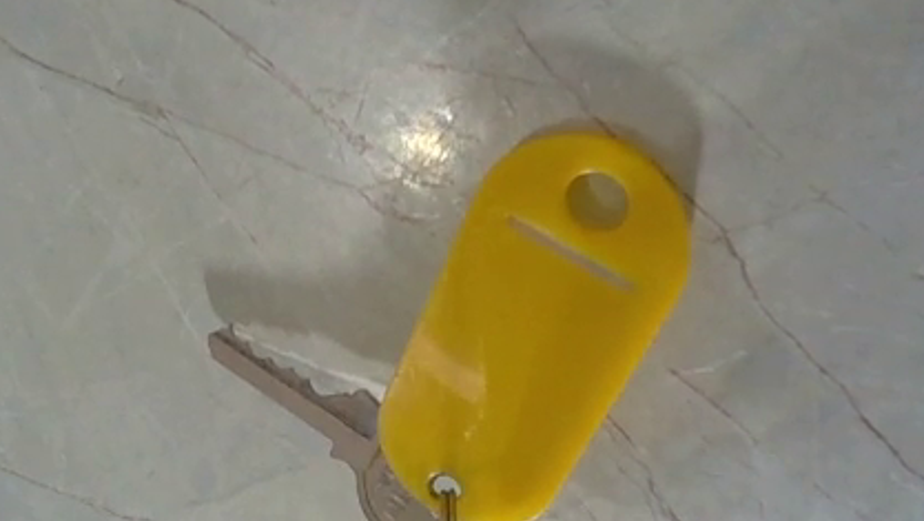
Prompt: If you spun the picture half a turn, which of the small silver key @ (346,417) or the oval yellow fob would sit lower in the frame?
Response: the oval yellow fob

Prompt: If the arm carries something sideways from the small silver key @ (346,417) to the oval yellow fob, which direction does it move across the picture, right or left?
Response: right

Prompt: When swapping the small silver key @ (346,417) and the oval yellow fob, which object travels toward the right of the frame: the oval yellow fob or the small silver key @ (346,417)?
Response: the small silver key

